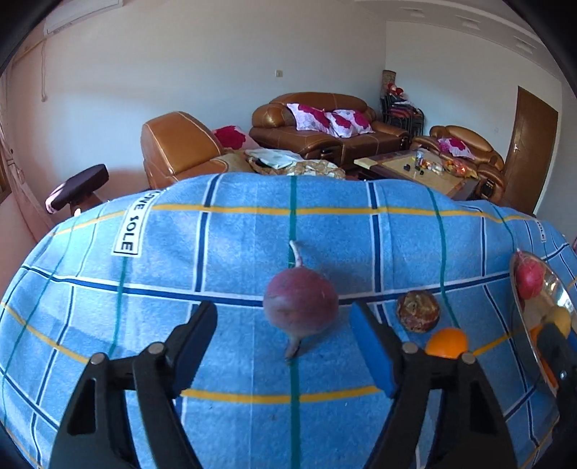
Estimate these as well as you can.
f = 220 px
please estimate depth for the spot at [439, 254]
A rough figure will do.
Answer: roughly 18 centimetres
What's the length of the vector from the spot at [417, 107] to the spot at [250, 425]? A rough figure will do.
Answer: roughly 451 centimetres
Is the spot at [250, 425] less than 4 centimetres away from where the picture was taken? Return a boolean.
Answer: false
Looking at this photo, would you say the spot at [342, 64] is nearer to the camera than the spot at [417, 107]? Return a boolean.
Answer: true
